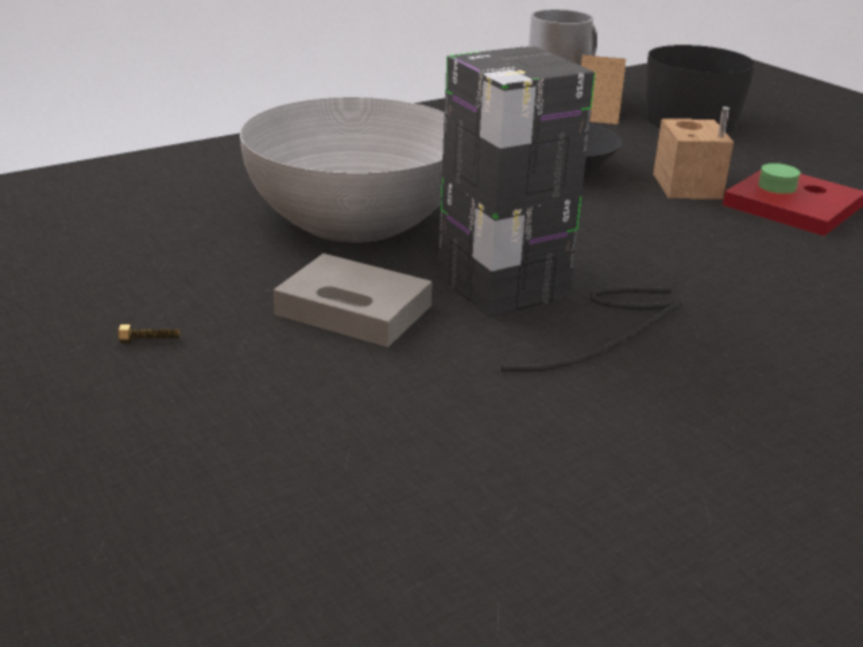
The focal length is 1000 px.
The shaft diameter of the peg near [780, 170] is 1.5 in.
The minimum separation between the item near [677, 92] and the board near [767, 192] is 5.5 in.
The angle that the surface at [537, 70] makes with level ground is 0 deg.
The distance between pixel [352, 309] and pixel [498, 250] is 5.0 in.
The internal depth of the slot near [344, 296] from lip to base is 0.4 in.
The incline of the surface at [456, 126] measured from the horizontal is 90 deg.
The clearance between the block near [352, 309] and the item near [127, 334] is 3.1 in.
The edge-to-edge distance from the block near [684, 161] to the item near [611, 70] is 6.8 in.
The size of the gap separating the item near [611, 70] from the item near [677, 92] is 1.1 in.
